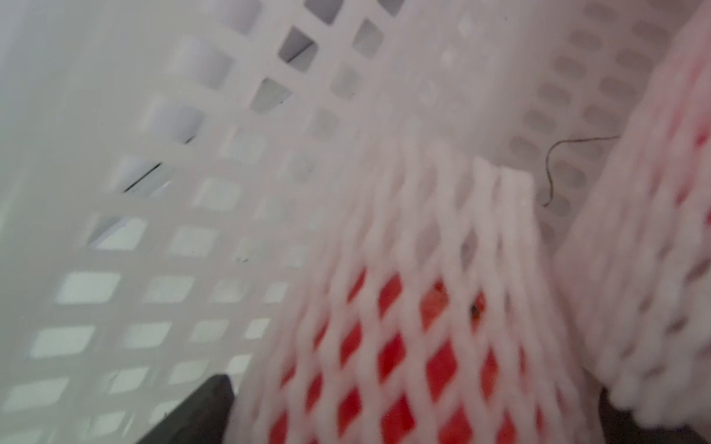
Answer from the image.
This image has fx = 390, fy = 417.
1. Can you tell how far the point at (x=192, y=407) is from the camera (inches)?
Approx. 4 in
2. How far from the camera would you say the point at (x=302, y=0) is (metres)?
Approx. 0.07 m
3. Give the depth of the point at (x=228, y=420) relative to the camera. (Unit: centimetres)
Approx. 9 cm
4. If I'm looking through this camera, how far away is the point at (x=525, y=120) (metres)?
Approx. 0.12 m
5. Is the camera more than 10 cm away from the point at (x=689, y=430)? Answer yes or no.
No
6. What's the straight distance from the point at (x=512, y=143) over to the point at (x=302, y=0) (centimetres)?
Approx. 8 cm
